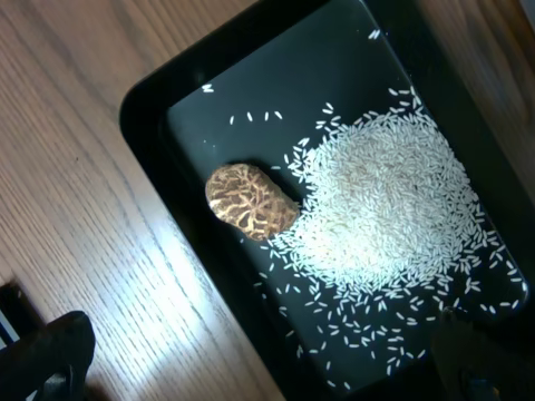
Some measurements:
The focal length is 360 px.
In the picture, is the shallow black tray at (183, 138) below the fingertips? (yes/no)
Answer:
no
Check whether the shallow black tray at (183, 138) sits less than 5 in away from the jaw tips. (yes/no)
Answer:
no
